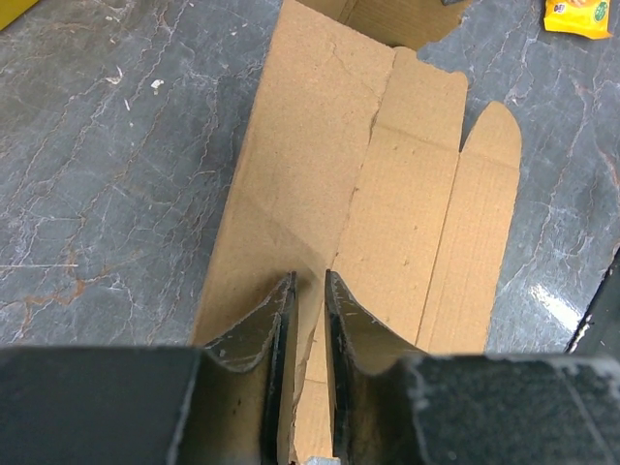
Between pixel column 97, row 143 and pixel column 263, row 376, the greater distance from the camera belongs to pixel column 97, row 143.
Pixel column 263, row 376 and pixel column 315, row 159 are 4 inches apart.
Measured from the camera, pixel column 537, row 342 is 11 inches away.
Measured from the camera, pixel column 558, row 54 is 13 inches away.
The offset in depth of pixel column 218, row 200 relative to pixel column 315, row 159 is 4 inches.
Measured from the camera, pixel column 575, row 308 is 12 inches away.
